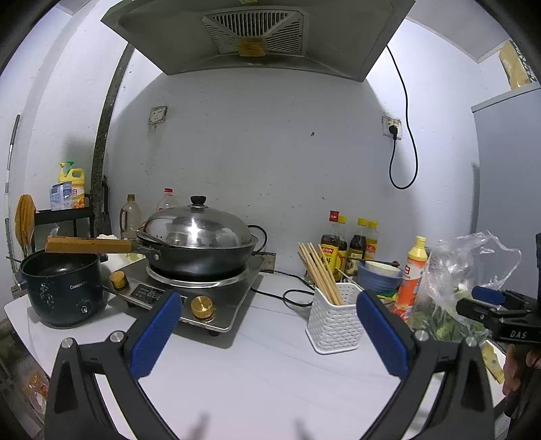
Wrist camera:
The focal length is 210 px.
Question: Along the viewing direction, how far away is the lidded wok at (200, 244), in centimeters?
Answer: 41.9

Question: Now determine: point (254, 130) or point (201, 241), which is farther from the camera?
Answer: point (254, 130)

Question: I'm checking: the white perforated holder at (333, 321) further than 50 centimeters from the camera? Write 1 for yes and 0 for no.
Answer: 0

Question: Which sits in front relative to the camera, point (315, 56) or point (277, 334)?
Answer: point (277, 334)

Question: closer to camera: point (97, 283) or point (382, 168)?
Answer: point (97, 283)

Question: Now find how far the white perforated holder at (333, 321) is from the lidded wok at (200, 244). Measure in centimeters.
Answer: 30.4

